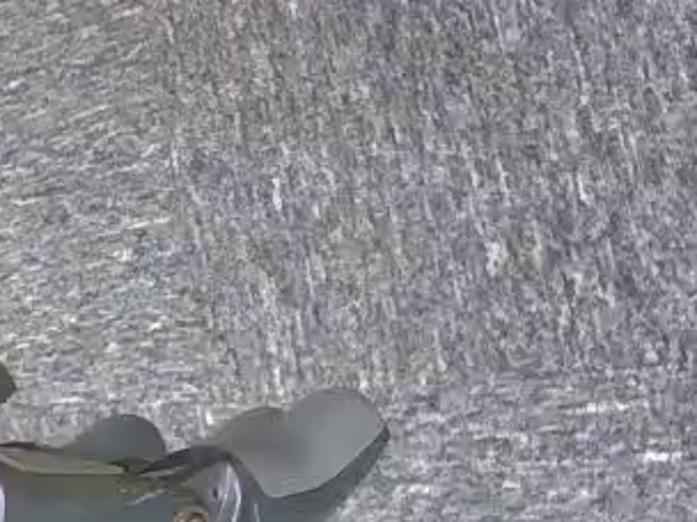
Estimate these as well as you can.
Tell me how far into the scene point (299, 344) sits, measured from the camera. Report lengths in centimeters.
Around 67.2 centimeters
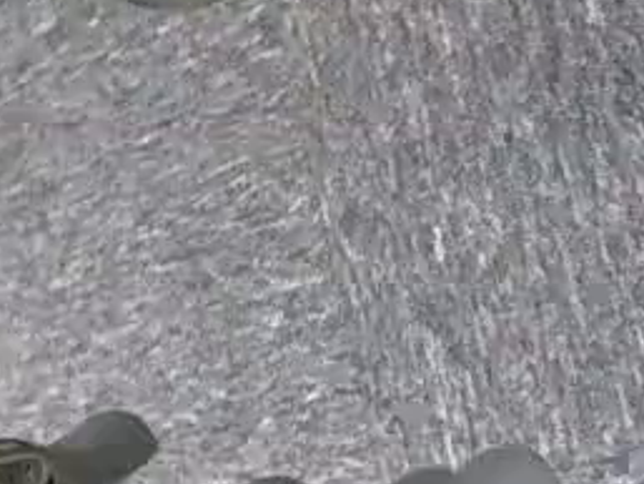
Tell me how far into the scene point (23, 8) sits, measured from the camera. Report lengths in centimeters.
Around 87.7 centimeters
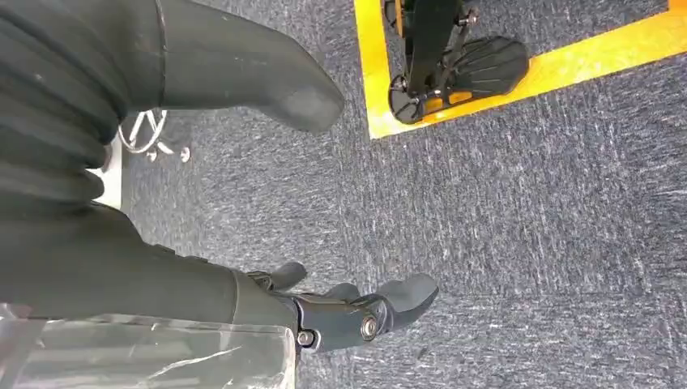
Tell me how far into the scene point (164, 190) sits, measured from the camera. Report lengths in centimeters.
Around 111.3 centimeters
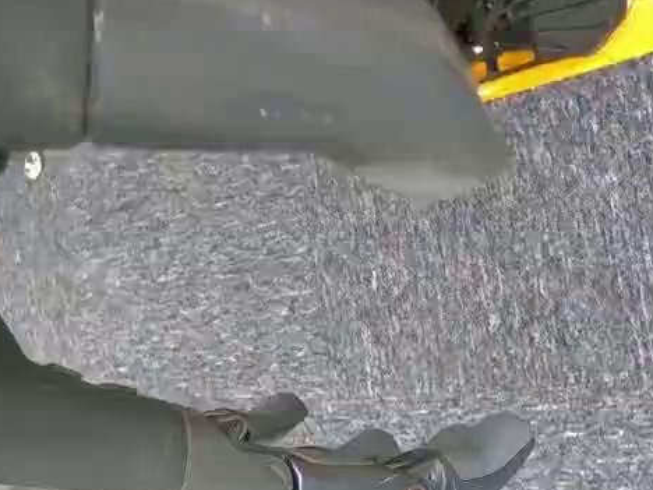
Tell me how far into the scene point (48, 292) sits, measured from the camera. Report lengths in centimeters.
Around 102.9 centimeters
